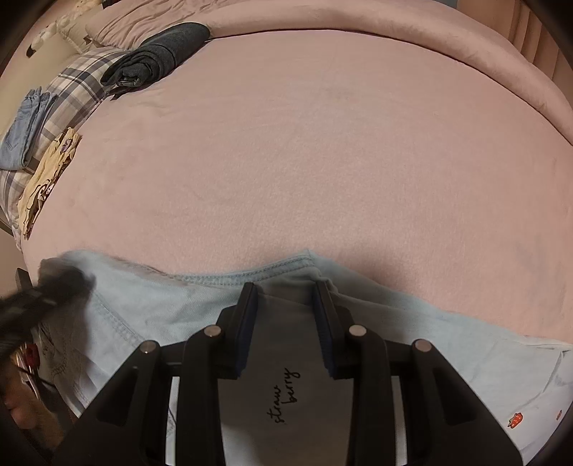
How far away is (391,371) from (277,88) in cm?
26.6

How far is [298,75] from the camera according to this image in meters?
0.218

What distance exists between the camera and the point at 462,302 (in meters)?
0.104

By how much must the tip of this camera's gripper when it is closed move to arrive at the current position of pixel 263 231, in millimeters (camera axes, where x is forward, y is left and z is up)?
(11, 16, 40)

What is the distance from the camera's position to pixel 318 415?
90 millimetres

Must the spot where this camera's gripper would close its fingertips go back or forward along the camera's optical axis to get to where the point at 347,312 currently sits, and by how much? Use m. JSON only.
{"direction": "back", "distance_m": 0.036}

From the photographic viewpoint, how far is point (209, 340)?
0.235 feet

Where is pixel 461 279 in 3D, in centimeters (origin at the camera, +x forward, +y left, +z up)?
(11.0, -11.5, -2.8)

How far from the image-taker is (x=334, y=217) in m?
0.138

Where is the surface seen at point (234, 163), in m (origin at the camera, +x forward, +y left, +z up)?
(0.167, 0.042, 0.059)

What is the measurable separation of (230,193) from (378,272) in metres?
0.114

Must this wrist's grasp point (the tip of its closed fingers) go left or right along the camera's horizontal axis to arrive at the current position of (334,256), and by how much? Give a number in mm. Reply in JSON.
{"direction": "right", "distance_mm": 27}

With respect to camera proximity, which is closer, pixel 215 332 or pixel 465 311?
pixel 215 332

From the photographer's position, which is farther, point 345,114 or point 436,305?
point 345,114

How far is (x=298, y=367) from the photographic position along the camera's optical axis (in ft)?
0.334

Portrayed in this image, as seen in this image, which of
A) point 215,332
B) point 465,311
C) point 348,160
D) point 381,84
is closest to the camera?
point 215,332

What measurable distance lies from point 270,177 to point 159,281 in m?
0.107

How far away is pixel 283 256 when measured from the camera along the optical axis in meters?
0.132

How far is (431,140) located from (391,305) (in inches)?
6.04

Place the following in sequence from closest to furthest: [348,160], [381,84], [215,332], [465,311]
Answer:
1. [215,332]
2. [465,311]
3. [348,160]
4. [381,84]

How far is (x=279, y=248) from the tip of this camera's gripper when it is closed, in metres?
0.030

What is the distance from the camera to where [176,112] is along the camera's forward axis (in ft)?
0.733

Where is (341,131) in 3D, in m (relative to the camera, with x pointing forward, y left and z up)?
(0.168, -0.046, 0.089)

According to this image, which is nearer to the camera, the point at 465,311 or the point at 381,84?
the point at 465,311

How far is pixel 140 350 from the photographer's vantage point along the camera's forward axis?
0.206ft

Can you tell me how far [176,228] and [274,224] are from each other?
7.5 cm

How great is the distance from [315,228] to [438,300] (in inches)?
3.63
